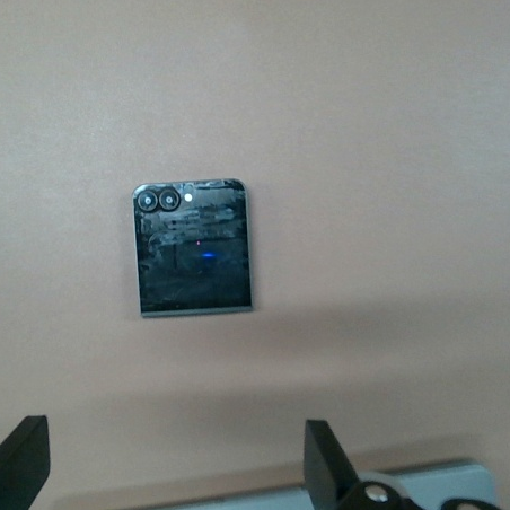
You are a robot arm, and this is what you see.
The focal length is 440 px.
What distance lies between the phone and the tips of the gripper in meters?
0.140 metres

